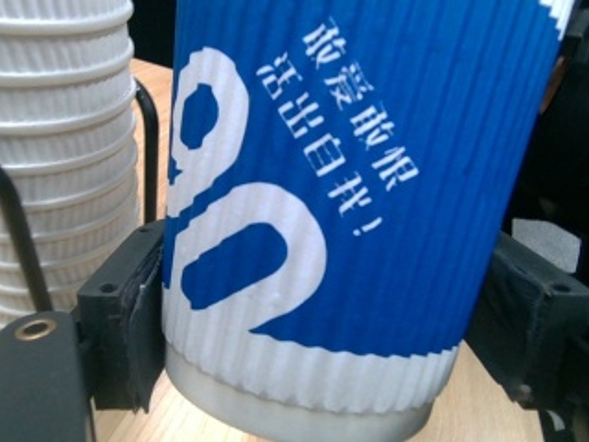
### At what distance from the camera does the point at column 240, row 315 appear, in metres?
Its depth is about 0.063 metres.

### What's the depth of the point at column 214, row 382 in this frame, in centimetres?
6.8 centimetres, roughly.

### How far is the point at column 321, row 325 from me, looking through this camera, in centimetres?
6.2 centimetres.

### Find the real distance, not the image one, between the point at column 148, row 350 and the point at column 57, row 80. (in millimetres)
~90 millimetres

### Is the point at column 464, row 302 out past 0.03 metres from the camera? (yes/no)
Yes

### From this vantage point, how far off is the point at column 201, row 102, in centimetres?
About 5.8 centimetres from the camera.

